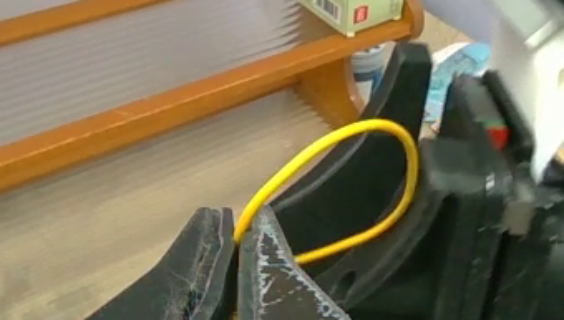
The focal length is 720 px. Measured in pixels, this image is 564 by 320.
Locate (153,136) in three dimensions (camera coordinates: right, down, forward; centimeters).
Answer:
(-11.8, -2.2, 65.1)

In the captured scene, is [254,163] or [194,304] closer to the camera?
[194,304]

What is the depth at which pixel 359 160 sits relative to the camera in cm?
21.5

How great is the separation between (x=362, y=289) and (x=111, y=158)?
48.6 cm

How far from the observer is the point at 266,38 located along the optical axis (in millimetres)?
543

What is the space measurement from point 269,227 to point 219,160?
1.689ft

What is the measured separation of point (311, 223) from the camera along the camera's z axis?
0.702ft

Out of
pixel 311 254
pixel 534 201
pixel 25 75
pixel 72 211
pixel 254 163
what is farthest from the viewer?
pixel 254 163

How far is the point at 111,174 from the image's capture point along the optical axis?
618 millimetres

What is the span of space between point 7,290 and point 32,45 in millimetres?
181

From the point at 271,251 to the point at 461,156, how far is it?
7.2 cm

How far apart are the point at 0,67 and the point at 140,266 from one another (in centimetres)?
18.1

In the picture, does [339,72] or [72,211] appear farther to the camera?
[339,72]

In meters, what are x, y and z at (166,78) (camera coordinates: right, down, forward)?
(-0.101, -0.071, 0.616)

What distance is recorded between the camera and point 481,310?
0.583 ft

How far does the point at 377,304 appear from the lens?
0.18 metres

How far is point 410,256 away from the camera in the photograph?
0.17m

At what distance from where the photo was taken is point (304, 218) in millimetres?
214

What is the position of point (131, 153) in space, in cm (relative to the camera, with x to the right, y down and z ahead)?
(-13.4, -0.7, 63.7)

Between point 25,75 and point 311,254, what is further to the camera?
point 25,75

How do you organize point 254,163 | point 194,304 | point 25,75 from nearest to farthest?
1. point 194,304
2. point 25,75
3. point 254,163

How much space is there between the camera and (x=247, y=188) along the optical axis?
0.62 meters
